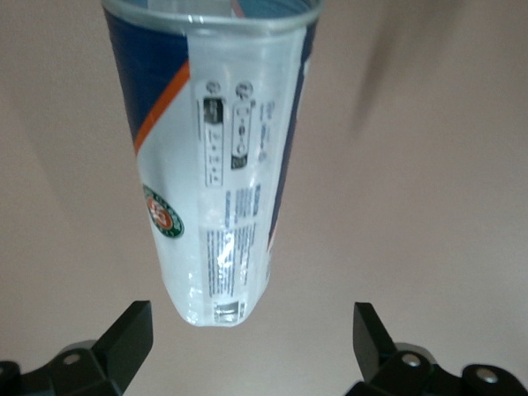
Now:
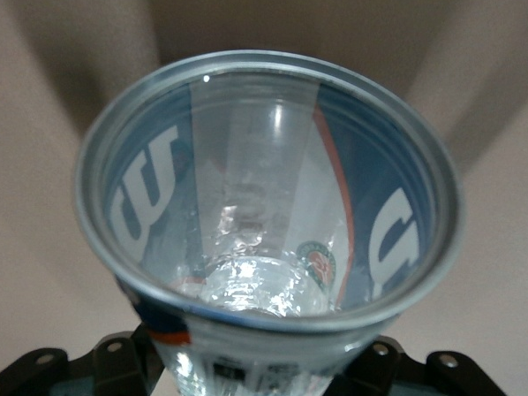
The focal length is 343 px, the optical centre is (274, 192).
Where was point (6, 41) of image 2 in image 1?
out of view
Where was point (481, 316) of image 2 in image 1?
[415, 228]
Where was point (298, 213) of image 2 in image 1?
hidden
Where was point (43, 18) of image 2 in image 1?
out of view
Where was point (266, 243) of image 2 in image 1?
hidden
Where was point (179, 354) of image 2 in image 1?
moved
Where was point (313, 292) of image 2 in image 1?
hidden
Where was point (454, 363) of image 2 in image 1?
on the gripper
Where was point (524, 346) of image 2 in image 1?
[459, 268]
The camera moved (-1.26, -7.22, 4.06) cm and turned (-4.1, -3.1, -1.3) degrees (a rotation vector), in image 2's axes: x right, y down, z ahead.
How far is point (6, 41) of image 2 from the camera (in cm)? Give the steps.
Same point in image 1: out of view, so can't triangulate
Depth by eye: about 9.4 cm
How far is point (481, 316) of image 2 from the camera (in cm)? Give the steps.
Same point in image 1: (415, 228)
Lens distortion: small
With the camera's turn undone = (415, 228) rotated by (4.1, 3.1, 1.3) degrees = (436, 207)
Disparity in y = 207 - 316 = -109 px
Pixels from centre = 207 - 192 = 15 px
Depth = (focal length * move down - pixels from centre * move ahead) / disparity = (343 * (-7.22) - 15 * 4.06) / (-109) = (-2476.46 - 60.9) / (-109) = -2537.36 / (-109) = 23.3 cm
